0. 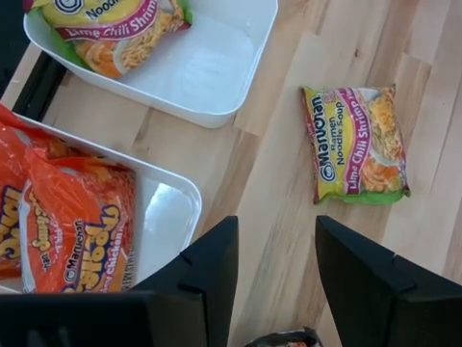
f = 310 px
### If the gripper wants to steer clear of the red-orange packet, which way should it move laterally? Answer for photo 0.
Right.

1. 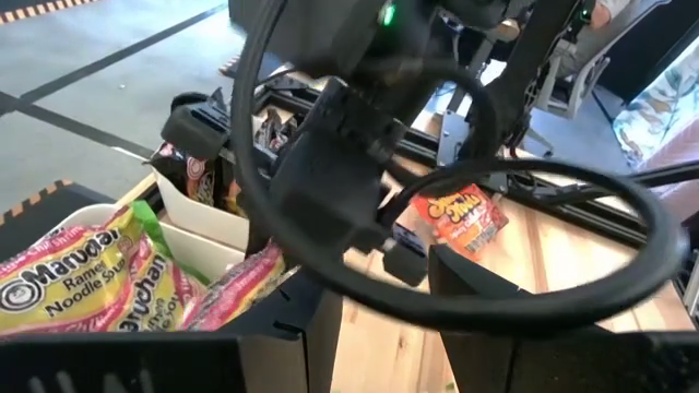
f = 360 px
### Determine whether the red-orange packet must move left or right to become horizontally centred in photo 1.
Left.

